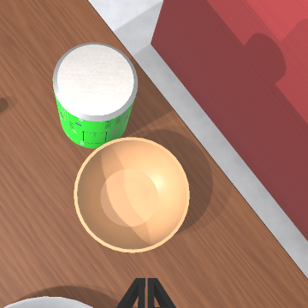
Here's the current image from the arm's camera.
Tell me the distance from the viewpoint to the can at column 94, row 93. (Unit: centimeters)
36.5cm
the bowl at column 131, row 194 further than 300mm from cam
Yes
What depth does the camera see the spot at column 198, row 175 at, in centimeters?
47.8cm
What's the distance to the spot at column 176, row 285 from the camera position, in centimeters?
44.8cm
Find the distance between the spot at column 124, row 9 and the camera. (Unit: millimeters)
1267mm
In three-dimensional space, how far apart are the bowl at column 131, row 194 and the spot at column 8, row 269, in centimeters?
14.6cm
